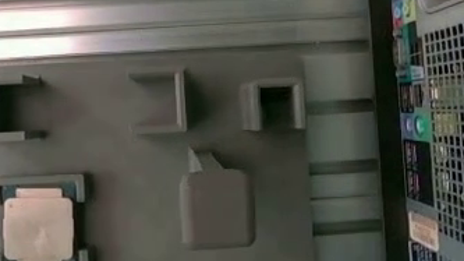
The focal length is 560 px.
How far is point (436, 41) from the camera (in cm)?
29.5
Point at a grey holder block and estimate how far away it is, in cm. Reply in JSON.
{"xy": [273, 102], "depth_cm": 35.0}
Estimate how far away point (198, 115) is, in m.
0.361
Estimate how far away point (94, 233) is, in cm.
35.6
